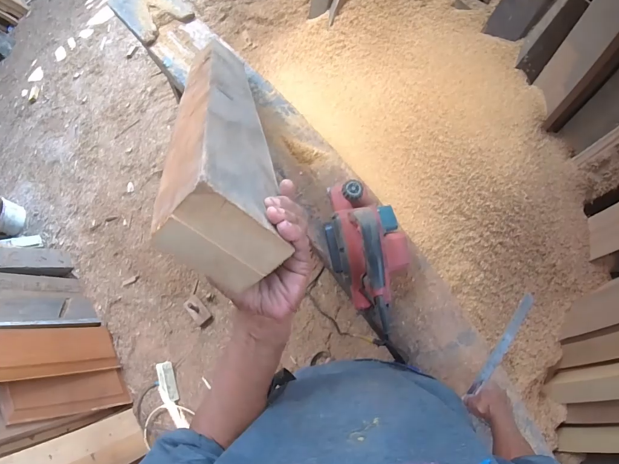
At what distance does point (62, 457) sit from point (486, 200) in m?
1.511

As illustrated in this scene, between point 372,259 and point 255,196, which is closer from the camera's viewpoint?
point 255,196

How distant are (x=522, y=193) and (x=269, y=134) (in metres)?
0.660

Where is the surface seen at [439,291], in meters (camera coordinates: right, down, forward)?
(0.288, 0.125, 0.778)

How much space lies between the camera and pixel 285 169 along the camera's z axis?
83.8 cm

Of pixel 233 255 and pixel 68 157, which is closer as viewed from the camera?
pixel 233 255

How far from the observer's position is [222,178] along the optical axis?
31.0 cm

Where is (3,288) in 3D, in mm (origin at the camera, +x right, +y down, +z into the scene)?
(-1140, 178, 1037)

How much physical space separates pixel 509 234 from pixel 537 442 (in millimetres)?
538

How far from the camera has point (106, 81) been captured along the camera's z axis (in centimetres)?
185.5

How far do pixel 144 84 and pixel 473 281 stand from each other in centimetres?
186.1

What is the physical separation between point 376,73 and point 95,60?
5.958ft

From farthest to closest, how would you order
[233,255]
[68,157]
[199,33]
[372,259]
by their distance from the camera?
[68,157] > [199,33] > [372,259] > [233,255]

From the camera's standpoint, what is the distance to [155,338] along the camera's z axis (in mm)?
1370

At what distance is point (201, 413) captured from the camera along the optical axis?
386 mm

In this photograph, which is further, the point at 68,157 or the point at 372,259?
the point at 68,157

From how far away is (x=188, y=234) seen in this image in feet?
1.010

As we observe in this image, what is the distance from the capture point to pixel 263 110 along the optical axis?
881 millimetres

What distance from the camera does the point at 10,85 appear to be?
194.8 cm

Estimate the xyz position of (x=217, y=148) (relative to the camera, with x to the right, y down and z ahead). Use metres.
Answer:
(-0.086, -0.081, 0.344)

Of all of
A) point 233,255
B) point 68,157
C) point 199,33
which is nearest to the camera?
point 233,255

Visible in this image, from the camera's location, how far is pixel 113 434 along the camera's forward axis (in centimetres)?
109.1

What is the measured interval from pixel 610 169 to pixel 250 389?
95.9 centimetres
